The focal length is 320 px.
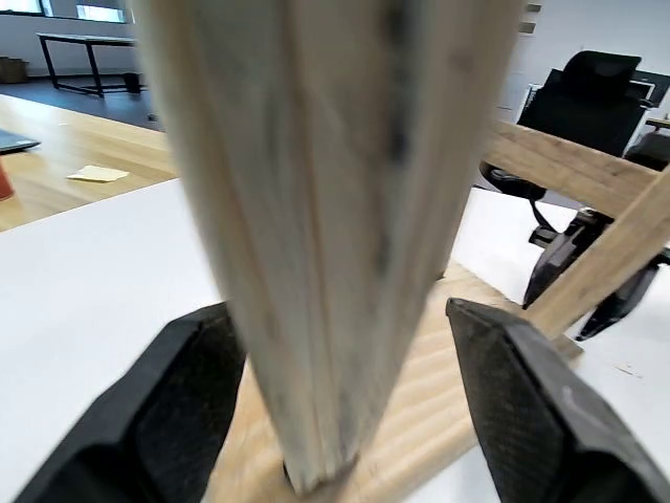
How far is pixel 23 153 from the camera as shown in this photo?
1.575 feet

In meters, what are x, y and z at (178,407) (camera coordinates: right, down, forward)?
(-0.031, 0.024, 0.059)

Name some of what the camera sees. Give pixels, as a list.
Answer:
- office chair [592, 99]
- leg [335, 210]

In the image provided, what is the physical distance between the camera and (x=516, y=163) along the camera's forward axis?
25.7cm

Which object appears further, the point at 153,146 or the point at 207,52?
the point at 153,146

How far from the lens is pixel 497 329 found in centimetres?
6.9

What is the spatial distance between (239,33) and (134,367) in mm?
58

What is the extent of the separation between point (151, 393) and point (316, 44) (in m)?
0.059

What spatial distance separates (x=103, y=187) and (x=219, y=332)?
47.2 cm

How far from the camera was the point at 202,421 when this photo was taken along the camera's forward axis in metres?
0.066

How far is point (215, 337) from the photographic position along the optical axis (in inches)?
2.83

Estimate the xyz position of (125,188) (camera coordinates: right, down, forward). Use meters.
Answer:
(-0.294, -0.118, 0.424)

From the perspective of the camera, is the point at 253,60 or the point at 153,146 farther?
the point at 153,146

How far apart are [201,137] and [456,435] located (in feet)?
0.641

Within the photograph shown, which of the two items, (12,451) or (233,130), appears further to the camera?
(12,451)

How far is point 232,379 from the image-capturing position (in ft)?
0.256

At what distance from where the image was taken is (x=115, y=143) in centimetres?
56.8

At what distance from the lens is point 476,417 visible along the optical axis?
3.14 inches
